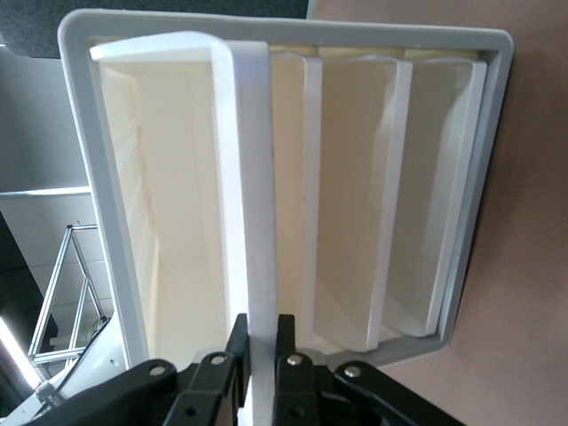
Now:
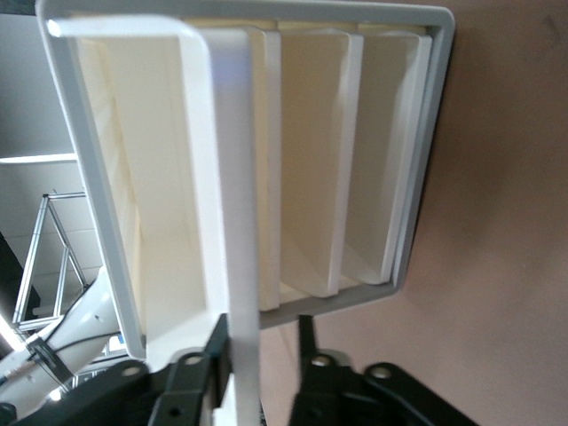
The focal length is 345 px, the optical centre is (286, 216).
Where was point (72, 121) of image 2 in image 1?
[89, 155]
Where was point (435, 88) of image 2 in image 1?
[490, 118]
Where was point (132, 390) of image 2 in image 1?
on the gripper
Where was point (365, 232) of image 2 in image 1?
[406, 277]
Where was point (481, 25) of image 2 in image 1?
[548, 47]
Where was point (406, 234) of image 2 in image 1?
[455, 281]
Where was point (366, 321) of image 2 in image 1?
[404, 376]
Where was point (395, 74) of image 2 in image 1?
[443, 104]
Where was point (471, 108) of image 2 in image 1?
[537, 140]
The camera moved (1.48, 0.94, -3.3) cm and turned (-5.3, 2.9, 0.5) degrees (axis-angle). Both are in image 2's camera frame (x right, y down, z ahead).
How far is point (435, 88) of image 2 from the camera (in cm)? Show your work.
In image 1: (490, 118)
Lens distortion: small
Without the rotation = (490, 118) rotated by (5.3, -2.9, -0.5) degrees = (472, 84)
Disparity in x = 472 − 435 = 37 px
Pixels from centre = 472 − 286 = 186 px
Depth = (focal length × move right − pixels from centre × move ahead) / disparity = (345 × 1.48 − 186 × (-3.3)) / 37 = (510.6 − (-613.8)) / 37 = 1124.4 / 37 = 30.4 cm
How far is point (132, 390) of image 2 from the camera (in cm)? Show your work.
In image 1: it moves with the camera, so can't triangulate
Depth by eye ≈ 10.5 cm
